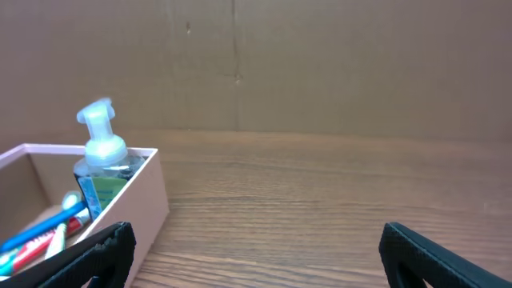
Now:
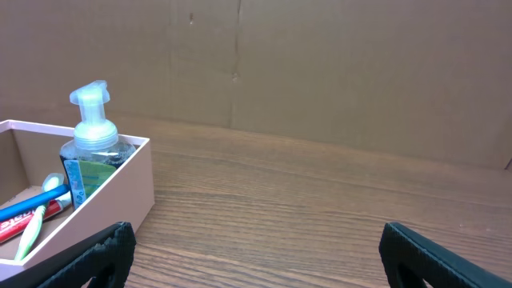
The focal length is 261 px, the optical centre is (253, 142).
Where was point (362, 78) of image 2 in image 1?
[366, 66]
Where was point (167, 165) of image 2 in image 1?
[179, 173]
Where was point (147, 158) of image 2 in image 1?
[157, 168]
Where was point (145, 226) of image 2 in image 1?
[162, 235]
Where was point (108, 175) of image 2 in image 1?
[120, 188]
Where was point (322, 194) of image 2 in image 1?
[335, 187]
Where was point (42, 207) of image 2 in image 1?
[63, 225]
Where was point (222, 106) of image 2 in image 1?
[228, 109]
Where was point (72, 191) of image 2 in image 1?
[89, 207]
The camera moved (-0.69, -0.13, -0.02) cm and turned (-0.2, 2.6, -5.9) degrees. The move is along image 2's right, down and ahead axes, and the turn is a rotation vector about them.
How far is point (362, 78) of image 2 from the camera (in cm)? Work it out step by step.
Match in image 1: (366, 66)
Lens distortion: small
With the camera's turn undone = (366, 66) rotated by (0.2, -2.6, 5.9) degrees = (359, 78)
Parallax in x = 359 - 362 = -3 px, too small to triangulate
Estimated depth ≈ 55.4 cm
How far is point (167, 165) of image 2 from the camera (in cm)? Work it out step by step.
Match in image 1: (179, 173)
Lens distortion: small
With the camera's turn undone = (179, 173) rotated by (0.2, -2.6, 5.9) degrees = (163, 164)
Parallax in x = 163 - 167 = -4 px, too small to triangulate
Estimated depth ≈ 46.3 cm
